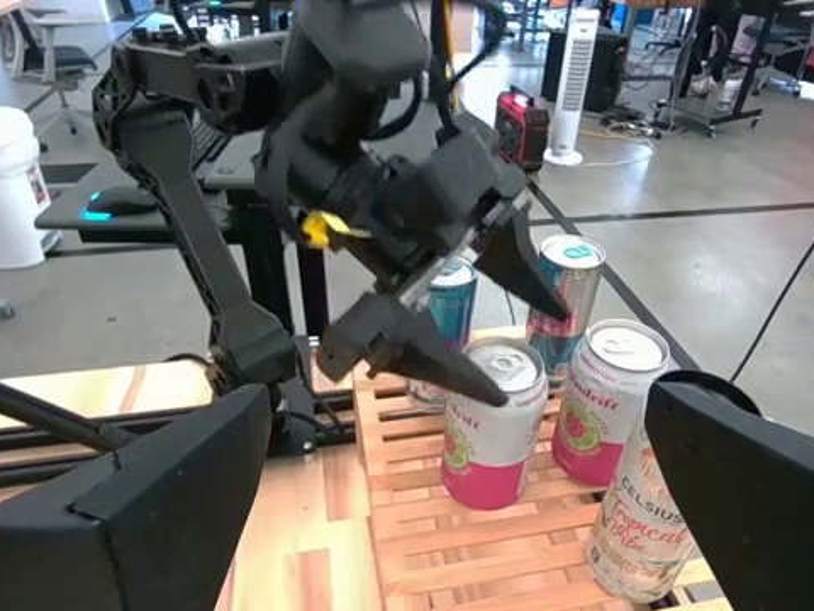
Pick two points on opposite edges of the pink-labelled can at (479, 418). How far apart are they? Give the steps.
Real span ≈ 6.1 cm
Edges: (447, 409), (536, 434)
Apparent span = √((536 - 447)² + (434 - 409)²) = 92 px
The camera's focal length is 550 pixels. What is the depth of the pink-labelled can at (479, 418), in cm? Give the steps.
Depth = focal length × real span / apparent span = 550 × 6.1 / 92 = 36.5 cm
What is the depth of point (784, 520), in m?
0.073
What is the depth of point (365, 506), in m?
0.597
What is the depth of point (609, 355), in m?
0.369
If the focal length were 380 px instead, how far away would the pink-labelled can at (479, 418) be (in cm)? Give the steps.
Depth = focal length × real span / apparent span = 380 × 6.1 / 92 = 25.2 cm
